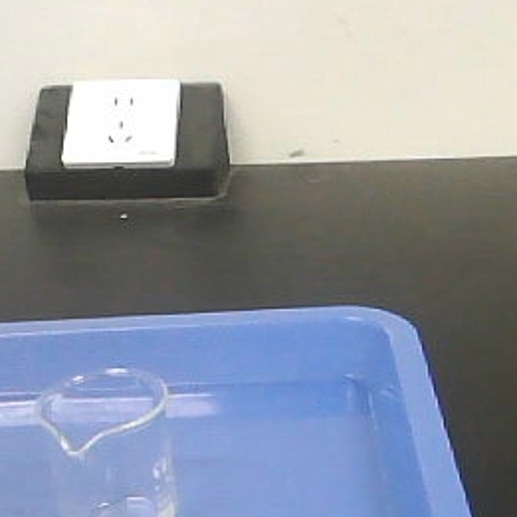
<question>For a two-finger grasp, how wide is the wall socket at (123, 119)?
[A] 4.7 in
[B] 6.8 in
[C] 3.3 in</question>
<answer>[C] 3.3 in</answer>
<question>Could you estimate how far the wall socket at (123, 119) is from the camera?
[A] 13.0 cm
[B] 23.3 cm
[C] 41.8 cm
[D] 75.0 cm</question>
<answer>[D] 75.0 cm</answer>
